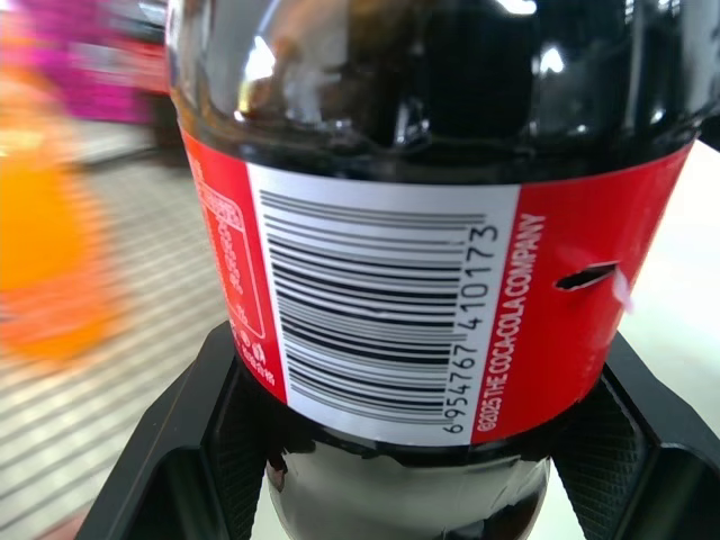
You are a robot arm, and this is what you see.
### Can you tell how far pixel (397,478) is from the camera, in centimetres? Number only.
6.0

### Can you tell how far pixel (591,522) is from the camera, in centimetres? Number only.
6.7

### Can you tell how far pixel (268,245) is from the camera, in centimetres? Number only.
5.3

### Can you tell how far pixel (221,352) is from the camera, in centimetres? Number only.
7.2

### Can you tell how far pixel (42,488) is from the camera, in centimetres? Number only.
18.7

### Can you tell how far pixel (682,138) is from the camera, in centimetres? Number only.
5.0

